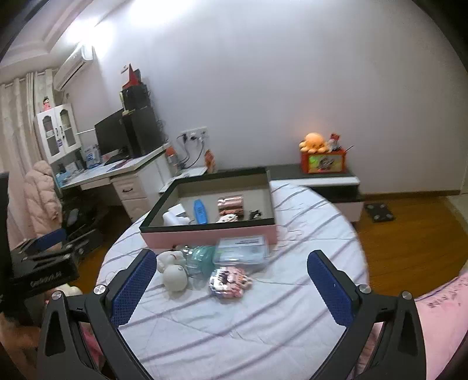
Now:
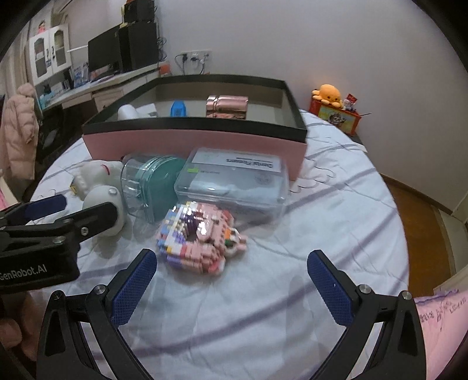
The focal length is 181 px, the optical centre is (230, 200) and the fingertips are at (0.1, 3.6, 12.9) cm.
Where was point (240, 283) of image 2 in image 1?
[251, 298]
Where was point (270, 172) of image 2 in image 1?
[258, 245]
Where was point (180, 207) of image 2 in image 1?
[217, 270]
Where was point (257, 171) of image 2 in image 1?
[251, 246]
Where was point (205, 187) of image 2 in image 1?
[227, 259]
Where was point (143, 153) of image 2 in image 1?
[189, 244]
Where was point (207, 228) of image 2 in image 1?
[231, 277]
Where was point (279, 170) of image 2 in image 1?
[262, 243]
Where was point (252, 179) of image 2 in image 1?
[249, 250]
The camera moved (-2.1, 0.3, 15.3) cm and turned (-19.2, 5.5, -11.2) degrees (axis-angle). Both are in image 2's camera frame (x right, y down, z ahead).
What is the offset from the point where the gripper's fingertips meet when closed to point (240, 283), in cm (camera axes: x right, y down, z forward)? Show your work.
In image 1: (251, 298)
Lens distortion: too large to triangulate
Depth by eye: about 11.4 cm
Right of the camera: about 0.7 cm
Down from the camera: about 5.7 cm
Offset = (right, down, depth) - fingertips = (0.7, 5.7, 11.4) - (0.1, 3.6, 12.9) = (0.6, 2.1, -1.5) cm
Is that point where the fingertips would close? maybe
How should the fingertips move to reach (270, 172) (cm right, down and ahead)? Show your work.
In image 1: (258, 245)
Lens distortion: small
Without the rotation = (258, 245) rotated by (19.2, -5.5, 11.2) degrees = (237, 186)
Disparity in x = 237 - 270 = -33 px
Pixels from centre = 237 - 230 = 7 px
Depth = (focal length * move right - pixels from centre * move ahead) / disparity = (181 * (-2.1) - 7 * 15.3) / (-33) = (-380.1 - 107.1) / (-33) = -487.2 / (-33) = 14.8 cm
Right of the camera = (x - centre x) * depth / focal length = (270 - 230) * 14.8 / 181 = 3.3 cm
Down from the camera = (y - centre y) * depth / focal length = (172 - 200) * 14.8 / 181 = -2.3 cm
Offset = (right, down, depth) - fingertips = (3.3, -2.3, 14.8) - (0.1, 3.6, 12.9) = (3.2, -5.9, 1.9) cm
Is that point where the fingertips would close? no
